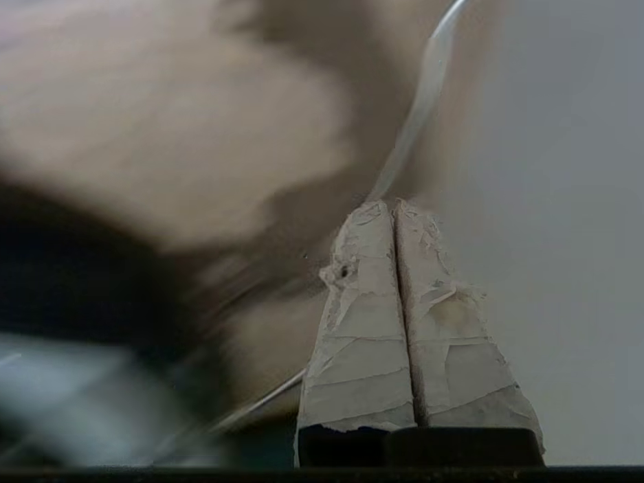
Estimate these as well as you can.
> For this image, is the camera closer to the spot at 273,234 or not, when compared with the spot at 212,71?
No.
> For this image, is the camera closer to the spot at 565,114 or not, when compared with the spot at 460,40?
Yes.
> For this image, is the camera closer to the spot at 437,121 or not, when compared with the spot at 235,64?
No.
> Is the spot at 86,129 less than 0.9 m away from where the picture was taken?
Yes.
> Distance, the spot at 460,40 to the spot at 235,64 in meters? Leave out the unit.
0.292
